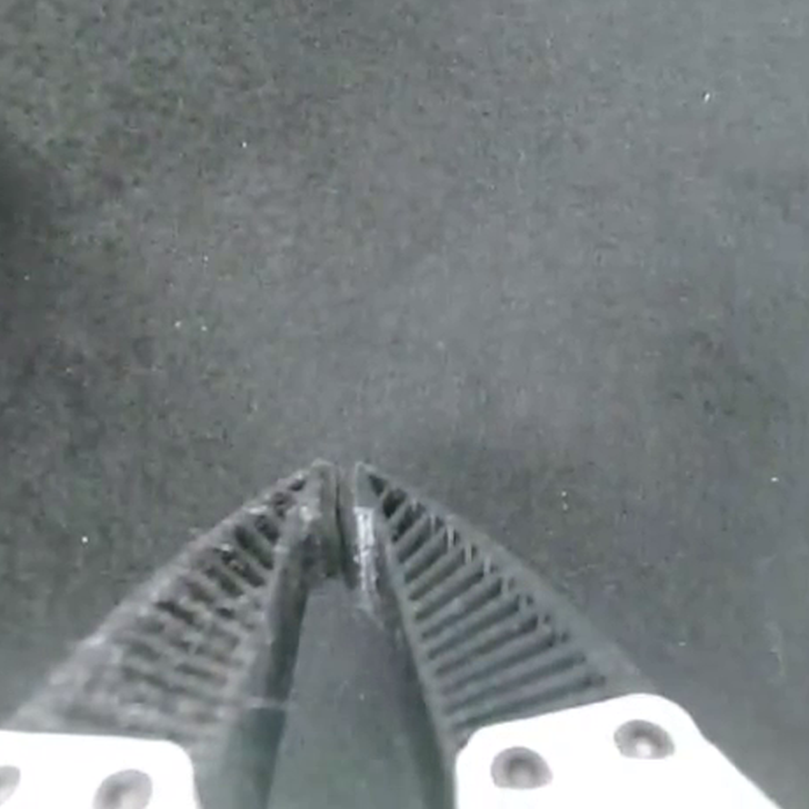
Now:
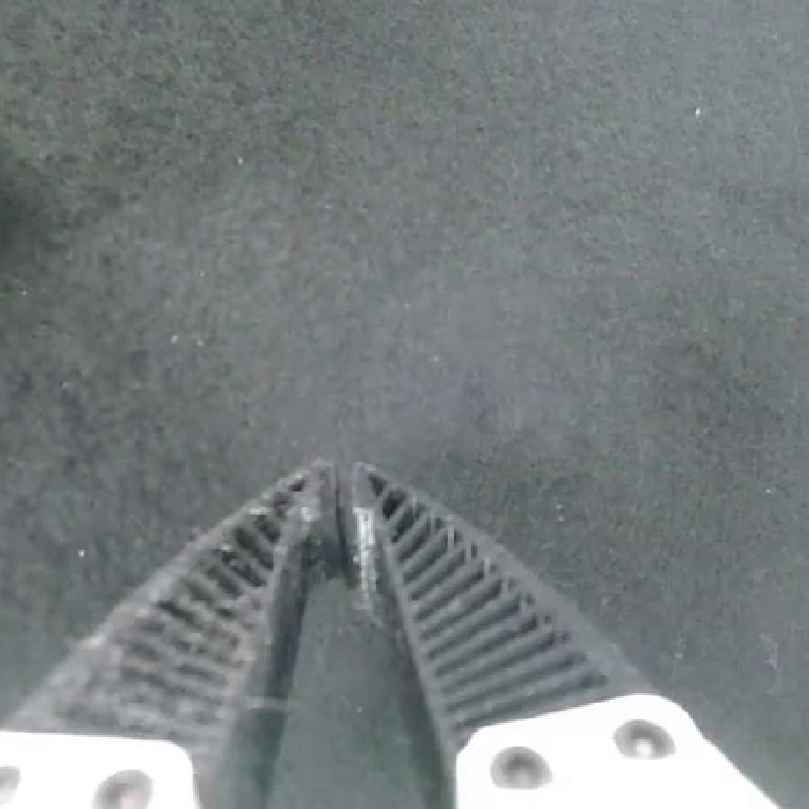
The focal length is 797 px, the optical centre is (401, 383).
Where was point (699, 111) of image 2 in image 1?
[708, 96]
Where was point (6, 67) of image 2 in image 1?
[8, 50]
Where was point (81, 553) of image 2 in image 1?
[85, 539]
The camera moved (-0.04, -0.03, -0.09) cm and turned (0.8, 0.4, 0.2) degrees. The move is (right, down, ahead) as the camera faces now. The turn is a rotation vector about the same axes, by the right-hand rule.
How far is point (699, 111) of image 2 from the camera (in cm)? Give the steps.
Match in image 1: (708, 96)
Lens distortion: small
With the camera's turn undone = (708, 96) rotated by (-0.8, -0.4, -0.2) degrees = (699, 108)
Shift in y = 108 - 111 = -3 px, too small to triangulate
Depth by eye: about 20.0 cm
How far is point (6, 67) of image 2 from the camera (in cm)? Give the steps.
Match in image 1: (8, 50)
Lens distortion: small
With the camera's turn undone = (8, 50) rotated by (-0.8, -0.4, -0.2) degrees = (2, 63)
Shift in x = 2 - 6 = -4 px, too small to triangulate
Depth by eye: about 16.5 cm
